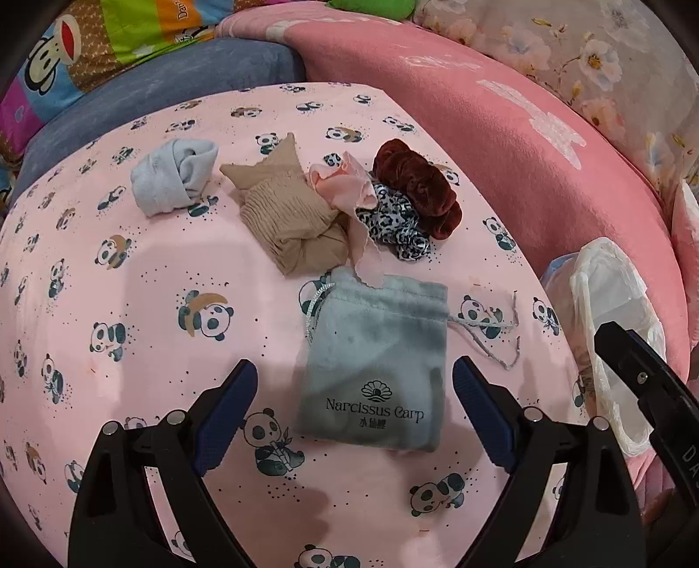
The grey velvet drawstring pouch seen at (375, 362) from the rolled pale-blue sock seen at (172, 176), distance in millimeters? Just the number. -> 169
Looking at this photo, what's the depth of the leopard-print scrunchie seen at (392, 222) in millimeters? Just the number. -> 148
What's the distance to the crumpled beige stocking seen at (284, 210) from the camera position in millimeters? Just the number. -> 146
Need depth of the grey velvet drawstring pouch seen at (375, 362) from the camera. Give it in millimeters. Just the number. -> 130
Depth to the rolled pale-blue sock seen at (172, 176), please. Give it in millimeters. Just the number. -> 134
depth from camera for the dark-red velvet scrunchie seen at (415, 183)
Give it in millimeters. Just the number. -> 148
How far from the camera would you say point (175, 319) is in millimeters? Just the number. -> 127
Distance of point (432, 216) from the lens in millimeters? Just the number. -> 152
